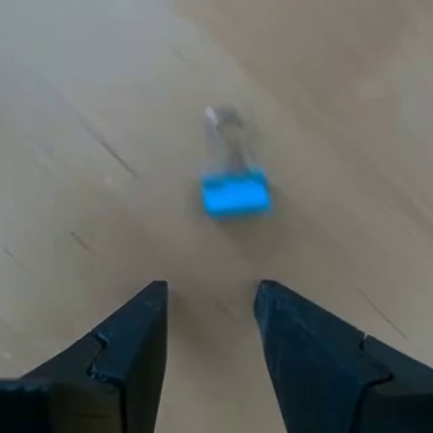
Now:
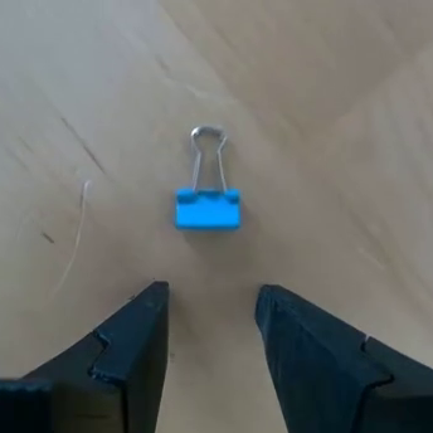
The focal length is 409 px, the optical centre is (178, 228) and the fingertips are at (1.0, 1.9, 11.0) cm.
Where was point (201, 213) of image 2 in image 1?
[229, 197]
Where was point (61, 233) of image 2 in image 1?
[89, 231]
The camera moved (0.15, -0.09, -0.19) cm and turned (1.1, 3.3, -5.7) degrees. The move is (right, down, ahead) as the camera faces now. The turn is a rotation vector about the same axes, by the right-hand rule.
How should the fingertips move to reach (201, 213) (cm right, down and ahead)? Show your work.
Match in image 1: (229, 197)
Lens distortion: small
Without the rotation = (229, 197) rotated by (-1.1, -3.3, 5.7) degrees = (208, 209)
Parallax in x = 208 − 201 = 7 px, too small to triangulate
Depth ≈ 10.0 cm
Right of the camera = (x − centre x) × depth ÷ focal length = (201 − 178) × 10.0 ÷ 409 = 0.6 cm
Down from the camera = (y − centre y) × depth ÷ focal length = (213 − 228) × 10.0 ÷ 409 = -0.4 cm
Offset = (right, down, depth) − fingertips = (0.6, -0.4, 10.0) − (1.0, 1.9, 11.0) = (-0.4, -2.3, -1.0) cm
Would the fingertips close on that exact spot? no
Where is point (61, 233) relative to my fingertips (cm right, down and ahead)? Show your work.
Match in image 1: (89, 231)
Lens distortion: small
Without the rotation = (89, 231) rotated by (-1.1, -3.3, 5.7) degrees = (64, 229)
Parallax in y = 229 − 233 = -4 px, too small to triangulate
Depth ≈ 10.5 cm
Right of the camera = (x − centre x) × depth ÷ focal length = (61 − 178) × 10.5 ÷ 409 = -3.0 cm
Down from the camera = (y − centre y) × depth ÷ focal length = (233 − 228) × 10.5 ÷ 409 = 0.1 cm
Offset = (right, down, depth) − fingertips = (-3.0, 0.1, 10.5) − (1.0, 1.9, 11.0) = (-4.0, -1.8, -0.5) cm
Would the fingertips close on that exact spot? no
